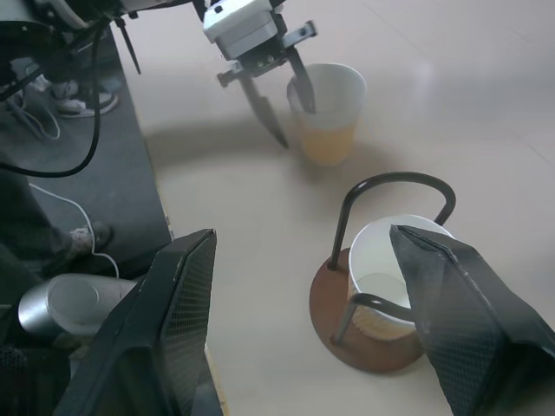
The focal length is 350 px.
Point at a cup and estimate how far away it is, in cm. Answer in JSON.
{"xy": [323, 143], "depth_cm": 33.9}
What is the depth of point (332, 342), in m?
0.269
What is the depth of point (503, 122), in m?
0.391
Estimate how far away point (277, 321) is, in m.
0.283
